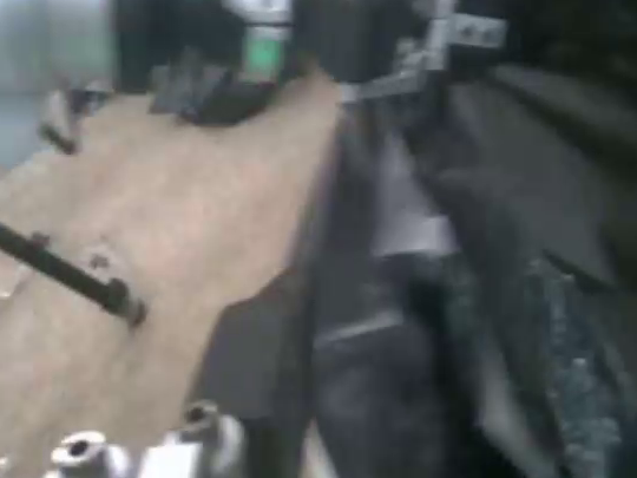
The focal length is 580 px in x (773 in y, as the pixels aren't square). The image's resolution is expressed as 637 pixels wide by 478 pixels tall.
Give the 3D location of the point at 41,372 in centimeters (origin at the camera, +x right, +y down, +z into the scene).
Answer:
(-39.9, 14.7, 86.5)

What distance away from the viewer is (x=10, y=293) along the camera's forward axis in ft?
3.273

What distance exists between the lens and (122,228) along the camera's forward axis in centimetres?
100.1

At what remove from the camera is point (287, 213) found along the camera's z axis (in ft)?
2.928

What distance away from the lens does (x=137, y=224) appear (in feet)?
3.255

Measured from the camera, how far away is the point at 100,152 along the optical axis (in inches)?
45.64

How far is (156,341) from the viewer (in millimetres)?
826

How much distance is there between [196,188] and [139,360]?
266mm

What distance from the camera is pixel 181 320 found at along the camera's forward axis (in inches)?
32.90

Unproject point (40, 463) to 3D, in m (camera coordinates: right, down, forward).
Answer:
(-0.358, 0.219, 0.767)

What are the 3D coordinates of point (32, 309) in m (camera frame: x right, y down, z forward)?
(-0.451, 0.086, 0.953)

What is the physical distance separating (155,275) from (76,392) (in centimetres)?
16.9

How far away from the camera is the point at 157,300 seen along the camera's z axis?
87.2cm

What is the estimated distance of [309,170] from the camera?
3.076 feet

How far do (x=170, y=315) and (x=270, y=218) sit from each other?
18.3 cm
